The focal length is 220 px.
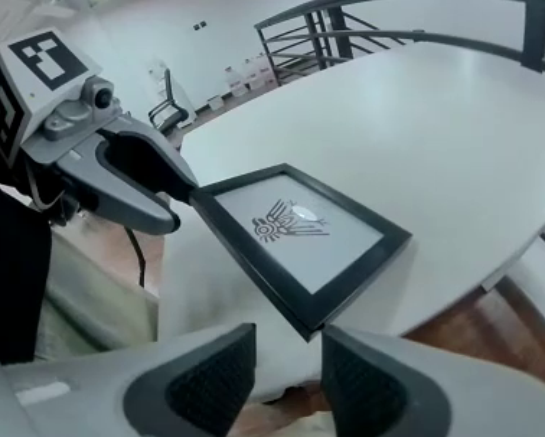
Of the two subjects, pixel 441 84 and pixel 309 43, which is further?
pixel 309 43

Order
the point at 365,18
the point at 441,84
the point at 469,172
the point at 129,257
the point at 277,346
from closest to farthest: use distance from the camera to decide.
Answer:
the point at 277,346, the point at 469,172, the point at 441,84, the point at 129,257, the point at 365,18

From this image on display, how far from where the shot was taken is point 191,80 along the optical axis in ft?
10.586

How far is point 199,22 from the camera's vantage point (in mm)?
2675

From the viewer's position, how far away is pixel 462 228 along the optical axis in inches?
5.42

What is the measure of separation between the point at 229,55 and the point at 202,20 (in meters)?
0.723

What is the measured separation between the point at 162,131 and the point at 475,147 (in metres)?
2.886

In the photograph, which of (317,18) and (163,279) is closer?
(163,279)

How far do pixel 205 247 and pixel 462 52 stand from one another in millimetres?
713

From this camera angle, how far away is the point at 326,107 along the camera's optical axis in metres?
0.353

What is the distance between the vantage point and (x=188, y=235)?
26.3cm

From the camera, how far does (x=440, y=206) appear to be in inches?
6.19

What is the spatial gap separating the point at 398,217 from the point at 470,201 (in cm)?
6.9

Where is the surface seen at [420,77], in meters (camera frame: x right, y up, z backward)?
(0.280, 0.273, -0.320)

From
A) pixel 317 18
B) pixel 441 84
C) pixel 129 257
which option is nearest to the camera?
pixel 441 84

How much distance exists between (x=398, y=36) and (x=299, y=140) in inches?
35.25

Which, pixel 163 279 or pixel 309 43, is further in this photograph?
pixel 309 43

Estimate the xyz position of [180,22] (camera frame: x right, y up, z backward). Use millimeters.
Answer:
(-1491, 3048, -2604)

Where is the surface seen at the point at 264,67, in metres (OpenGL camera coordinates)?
(-0.173, 2.648, -3.364)

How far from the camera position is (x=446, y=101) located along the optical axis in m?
0.246

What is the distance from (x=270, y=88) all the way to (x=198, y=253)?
12.177ft

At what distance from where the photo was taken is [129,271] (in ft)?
5.271

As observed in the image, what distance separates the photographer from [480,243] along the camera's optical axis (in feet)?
0.405
